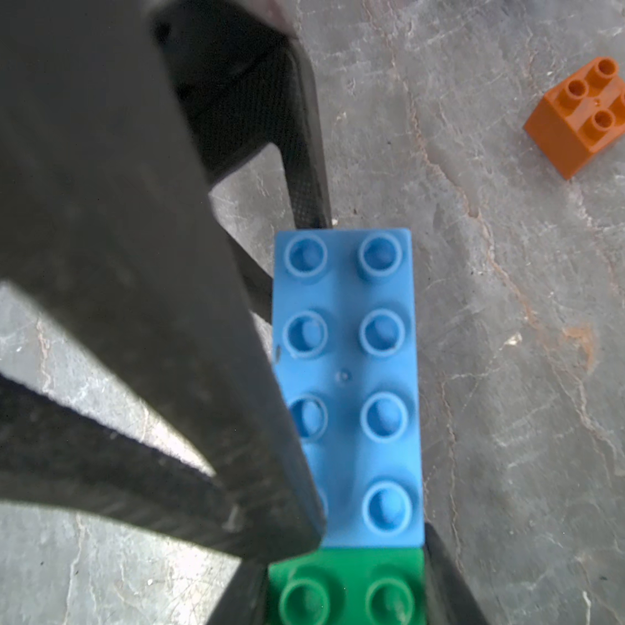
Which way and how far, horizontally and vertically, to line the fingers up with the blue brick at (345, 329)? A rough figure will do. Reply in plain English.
For the TCP to aim directly at the blue brick at (345, 329), the required in-plane correction is 0 centimeters to the left and 5 centimeters up.
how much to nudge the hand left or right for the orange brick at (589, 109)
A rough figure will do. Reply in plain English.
The left/right displacement of the orange brick at (589, 109) relative to the tool tip is 10 centimeters to the right.
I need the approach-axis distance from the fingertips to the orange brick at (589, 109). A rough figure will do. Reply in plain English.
Along where the gripper points, the separation between its tips and the orange brick at (589, 109) is 12 centimeters.
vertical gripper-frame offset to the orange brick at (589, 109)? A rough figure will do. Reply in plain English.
Aligning the fingers with the orange brick at (589, 109), as seen in the wrist camera, takes a vertical move of 10 centimeters up.
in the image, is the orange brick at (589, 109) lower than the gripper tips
No.
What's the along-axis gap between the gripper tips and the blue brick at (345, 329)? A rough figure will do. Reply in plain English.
Ignoring sideways offset, the blue brick at (345, 329) is ahead of the fingertips along the approach axis by 1 centimeter.
